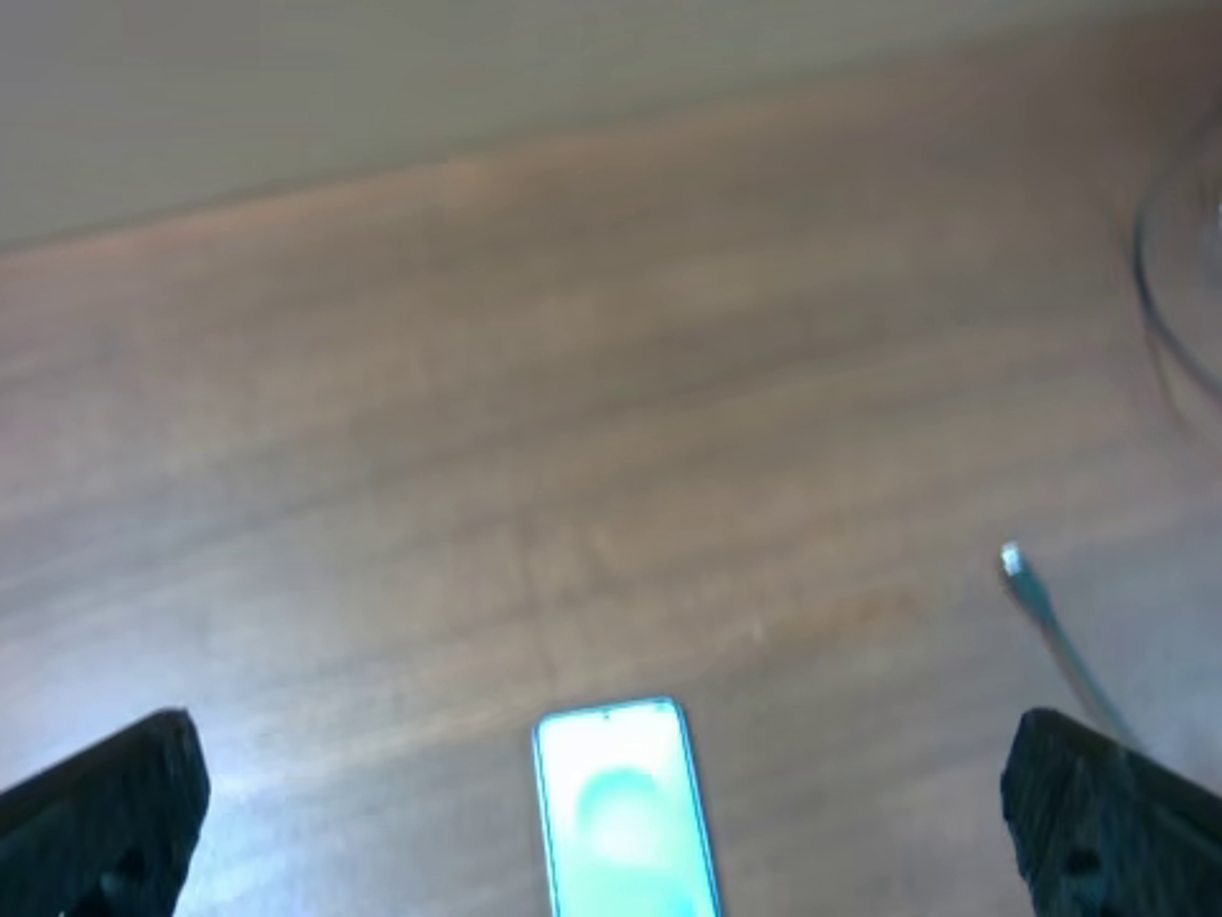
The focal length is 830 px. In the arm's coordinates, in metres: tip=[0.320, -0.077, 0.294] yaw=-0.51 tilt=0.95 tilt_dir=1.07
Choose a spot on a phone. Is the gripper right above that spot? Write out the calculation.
Phone: at (619, 793)
Going straight down, the gripper lands at: (621, 859)
Error right in the image ≈ -0.001 m
Error up in the image ≈ 0.028 m
Image right, in the arm's axes = (cos(yaw), sin(yaw)) = (cos(-0.51), sin(-0.51)) = (0.873, -0.488)
Image up, in the arm's axes = (-sin(yaw), cos(yaw)) = (0.488, 0.873)
Move = error right × image right + error up × image up = -0.001 × (0.873, -0.488) + 0.028 × (0.488, 0.873) = (0.013, 0.025) m
Target = tip + move = (0.320, -0.077) + (0.013, 0.025) = (0.333, -0.052) m
Length of the move = √(0.013² + 0.025²) = 0.028 m
Lined up (within 0.02 m)? 0.028 ≥ 0.02, so no
